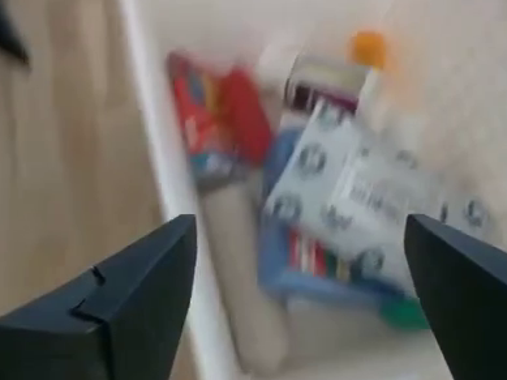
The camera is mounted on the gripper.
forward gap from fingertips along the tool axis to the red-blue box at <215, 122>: 36 cm
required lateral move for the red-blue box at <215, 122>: left
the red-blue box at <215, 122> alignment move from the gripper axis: 7 cm left; 6 cm down
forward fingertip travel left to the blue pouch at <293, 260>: 23 cm
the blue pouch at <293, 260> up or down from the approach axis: down
